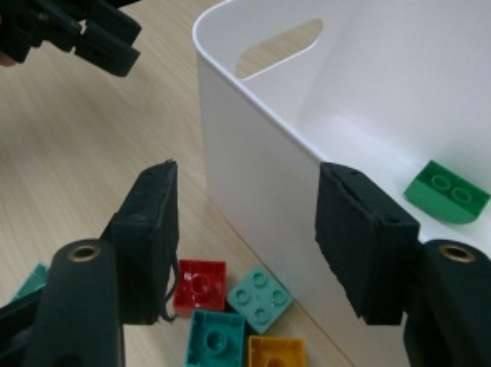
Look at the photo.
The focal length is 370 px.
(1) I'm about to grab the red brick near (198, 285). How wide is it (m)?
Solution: Something like 0.031 metres.
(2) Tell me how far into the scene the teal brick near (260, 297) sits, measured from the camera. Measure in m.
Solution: Looks like 0.228 metres.
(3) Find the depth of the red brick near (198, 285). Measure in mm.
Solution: Estimated at 234 millimetres.
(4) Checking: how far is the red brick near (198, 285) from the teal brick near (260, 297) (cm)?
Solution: 4.0 centimetres or so.
